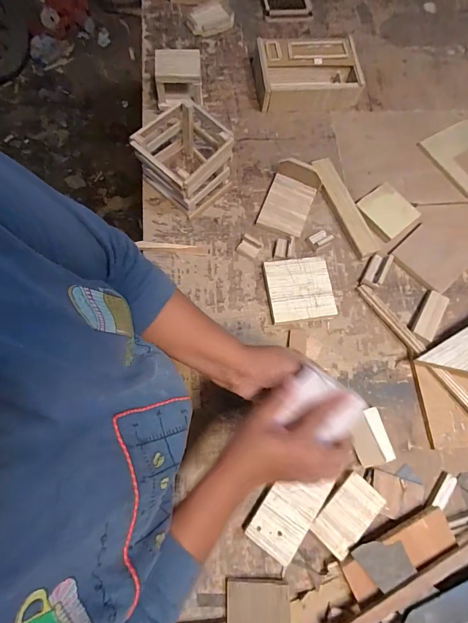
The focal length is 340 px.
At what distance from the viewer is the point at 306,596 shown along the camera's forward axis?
48.3 centimetres

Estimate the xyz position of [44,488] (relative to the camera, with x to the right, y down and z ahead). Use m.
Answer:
(-0.120, 0.112, 0.214)

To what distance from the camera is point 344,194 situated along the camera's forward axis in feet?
2.22

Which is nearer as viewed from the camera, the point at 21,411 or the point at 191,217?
the point at 21,411

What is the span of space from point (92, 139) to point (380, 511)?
1920mm

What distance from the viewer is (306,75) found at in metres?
0.73

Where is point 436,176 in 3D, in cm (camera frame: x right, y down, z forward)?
(42.8, -28.7, 71.4)

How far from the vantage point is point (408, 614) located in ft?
1.50

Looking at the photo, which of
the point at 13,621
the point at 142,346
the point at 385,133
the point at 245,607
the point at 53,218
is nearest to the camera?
the point at 13,621

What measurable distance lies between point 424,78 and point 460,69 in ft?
0.31

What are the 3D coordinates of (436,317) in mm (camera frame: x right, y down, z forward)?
(368, 11, 612)

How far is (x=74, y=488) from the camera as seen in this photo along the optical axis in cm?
23.1

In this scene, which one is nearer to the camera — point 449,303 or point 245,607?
point 245,607

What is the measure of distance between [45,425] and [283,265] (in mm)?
476

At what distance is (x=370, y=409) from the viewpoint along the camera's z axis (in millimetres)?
555

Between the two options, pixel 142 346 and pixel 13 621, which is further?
pixel 142 346

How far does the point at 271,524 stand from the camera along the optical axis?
49.7 cm

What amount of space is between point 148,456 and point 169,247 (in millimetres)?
411

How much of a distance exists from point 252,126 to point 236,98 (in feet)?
0.30

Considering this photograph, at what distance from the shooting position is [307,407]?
1.192 feet

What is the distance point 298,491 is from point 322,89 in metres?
0.78

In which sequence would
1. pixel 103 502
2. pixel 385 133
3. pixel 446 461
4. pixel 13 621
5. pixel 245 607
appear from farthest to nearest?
pixel 385 133 > pixel 446 461 > pixel 245 607 > pixel 103 502 > pixel 13 621

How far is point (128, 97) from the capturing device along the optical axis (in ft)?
5.61
